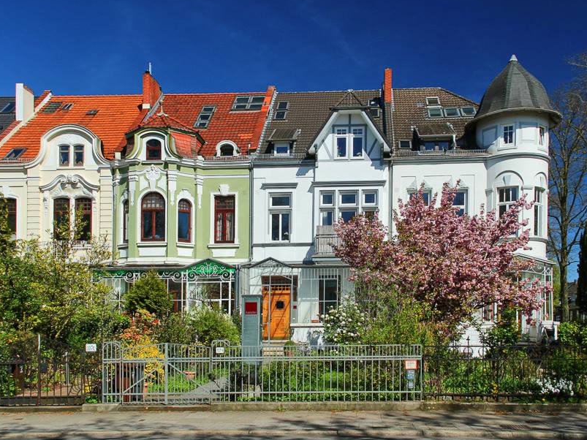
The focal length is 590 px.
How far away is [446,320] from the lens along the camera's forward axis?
55.7ft

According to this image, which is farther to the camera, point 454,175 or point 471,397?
point 454,175

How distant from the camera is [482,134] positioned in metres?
25.8

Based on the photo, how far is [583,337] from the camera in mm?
16024

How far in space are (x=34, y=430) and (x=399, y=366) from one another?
7927 mm

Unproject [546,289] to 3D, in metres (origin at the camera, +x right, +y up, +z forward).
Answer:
(8.34, -2.30, 19.39)

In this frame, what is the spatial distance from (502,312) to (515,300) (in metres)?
0.58

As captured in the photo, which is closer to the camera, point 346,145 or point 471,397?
point 471,397

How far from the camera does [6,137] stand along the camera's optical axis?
93.8 feet

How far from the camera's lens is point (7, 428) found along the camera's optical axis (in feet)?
40.2

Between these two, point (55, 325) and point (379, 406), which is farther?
point (55, 325)

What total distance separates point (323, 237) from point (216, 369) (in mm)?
11854

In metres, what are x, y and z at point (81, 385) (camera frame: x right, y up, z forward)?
(-5.04, -3.94, 14.23)

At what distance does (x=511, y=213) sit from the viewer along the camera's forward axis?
1953 centimetres

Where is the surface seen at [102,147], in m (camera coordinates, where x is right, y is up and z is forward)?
(-8.81, 3.36, 27.63)

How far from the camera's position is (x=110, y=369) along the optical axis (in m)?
14.1

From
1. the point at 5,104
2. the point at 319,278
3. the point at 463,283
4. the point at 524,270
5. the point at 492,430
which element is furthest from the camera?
the point at 5,104

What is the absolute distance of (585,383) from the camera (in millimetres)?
13573

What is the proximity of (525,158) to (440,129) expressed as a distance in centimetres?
391

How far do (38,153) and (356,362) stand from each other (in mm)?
19721

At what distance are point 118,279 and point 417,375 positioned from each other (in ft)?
52.2

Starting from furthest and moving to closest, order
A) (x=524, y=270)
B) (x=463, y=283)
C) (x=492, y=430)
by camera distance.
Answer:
(x=524, y=270) → (x=463, y=283) → (x=492, y=430)

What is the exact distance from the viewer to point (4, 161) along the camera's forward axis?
27025 millimetres
